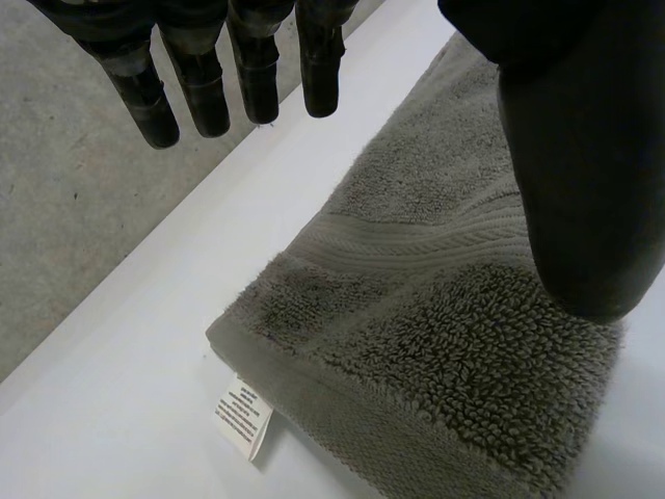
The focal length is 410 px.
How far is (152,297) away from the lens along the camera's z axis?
380 mm

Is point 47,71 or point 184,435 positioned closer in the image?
point 184,435

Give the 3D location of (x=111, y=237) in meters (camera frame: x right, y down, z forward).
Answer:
(-0.307, -0.021, 0.561)

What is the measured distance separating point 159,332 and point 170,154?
355 millimetres

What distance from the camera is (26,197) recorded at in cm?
50.0

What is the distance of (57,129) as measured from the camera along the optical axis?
1.663 feet

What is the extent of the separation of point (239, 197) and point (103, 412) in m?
0.243

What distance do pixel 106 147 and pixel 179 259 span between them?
0.245 metres

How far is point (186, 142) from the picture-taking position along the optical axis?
1.964 feet

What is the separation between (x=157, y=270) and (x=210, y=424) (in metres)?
0.270

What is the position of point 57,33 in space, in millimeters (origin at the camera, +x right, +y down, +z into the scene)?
(-337, -268, 494)

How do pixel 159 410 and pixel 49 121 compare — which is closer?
pixel 159 410

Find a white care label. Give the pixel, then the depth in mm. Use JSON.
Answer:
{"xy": [244, 417], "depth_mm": 178}

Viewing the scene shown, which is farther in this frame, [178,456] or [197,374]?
[197,374]

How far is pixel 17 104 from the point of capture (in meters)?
0.481

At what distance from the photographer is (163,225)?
56.6 cm

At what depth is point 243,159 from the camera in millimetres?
547

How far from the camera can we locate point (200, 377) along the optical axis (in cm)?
23.8
